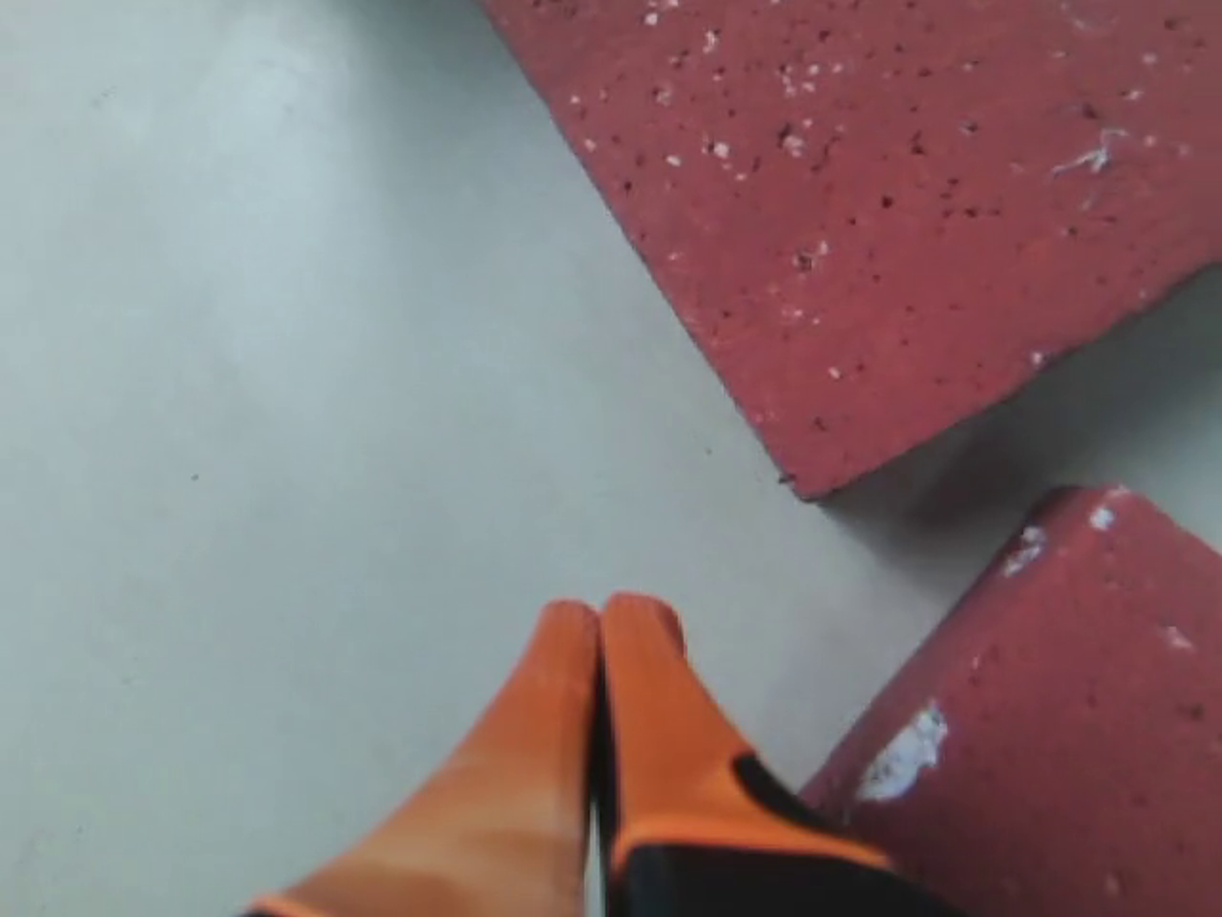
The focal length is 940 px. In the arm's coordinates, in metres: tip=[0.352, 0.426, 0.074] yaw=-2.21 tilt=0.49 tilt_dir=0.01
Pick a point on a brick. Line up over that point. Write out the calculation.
Brick: at (1033, 768)
Going straight down, the gripper lands at: (713, 585)
Offset right in the picture ≈ 0.055 m
Offset up in the picture ≈ -0.017 m
Picture right, in the arm's axes = (cos(yaw), sin(yaw)) = (cos(-2.21), sin(-2.21)) = (-0.597, -0.803)
Picture up, in the arm's axes = (-sin(yaw), cos(yaw)) = (0.803, -0.597)
Move = offset right × picture right + offset up × picture up = 0.055 × (-0.597, -0.803) + (-0.017) × (0.803, -0.597) = (-0.046, -0.034) m
New position = tip + move = (0.352, 0.426) + (-0.046, -0.034) = (0.306, 0.392) m
Length of the move = √((-0.046)² + (-0.034)²) = 0.057 m
Lined up before moving (within 0.02 m)? 0.057 ≥ 0.02, so no
